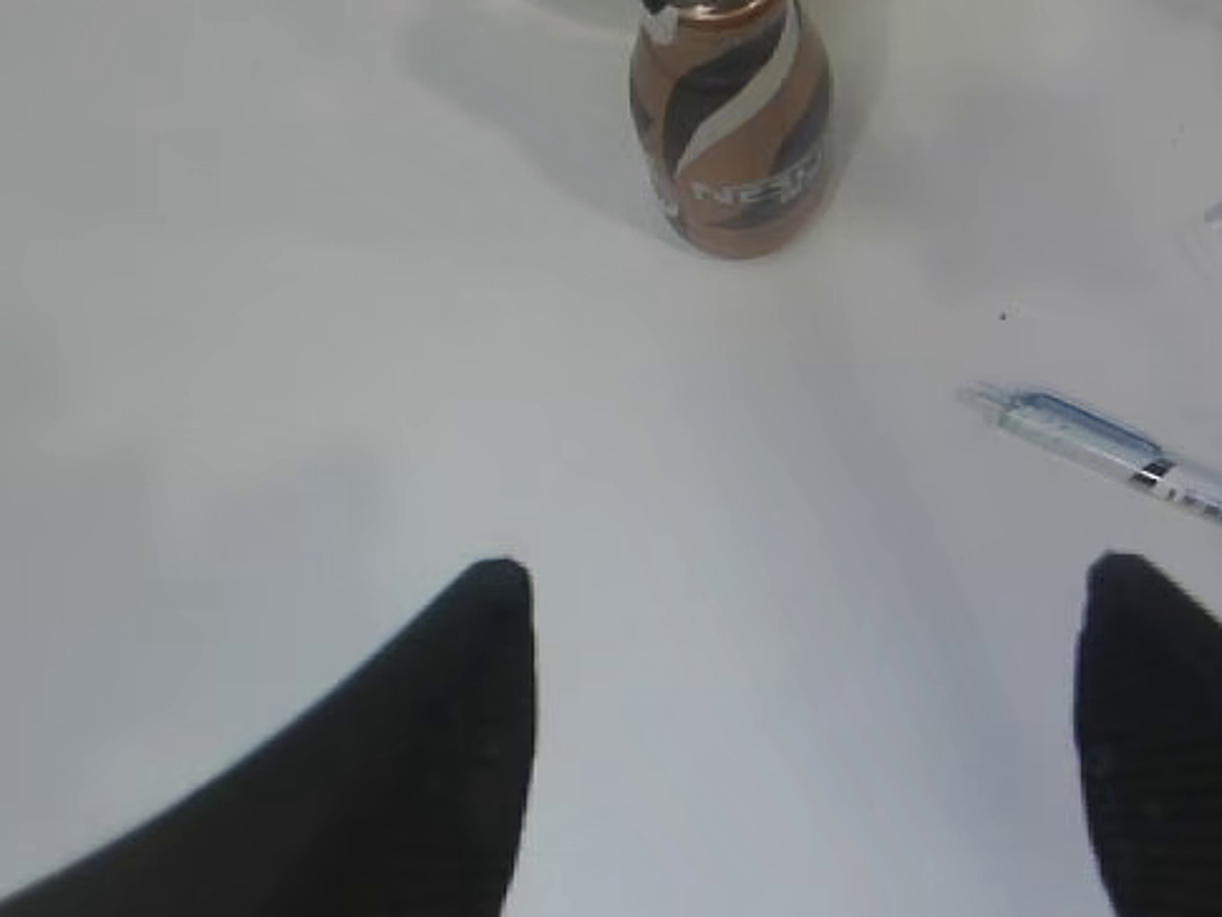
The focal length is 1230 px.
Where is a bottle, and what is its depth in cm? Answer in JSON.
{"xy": [726, 69], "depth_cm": 29.7}
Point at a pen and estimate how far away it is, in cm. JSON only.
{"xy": [1064, 429], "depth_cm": 38.0}
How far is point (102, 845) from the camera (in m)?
0.360
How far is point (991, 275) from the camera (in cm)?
40.2
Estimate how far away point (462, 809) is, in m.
0.098
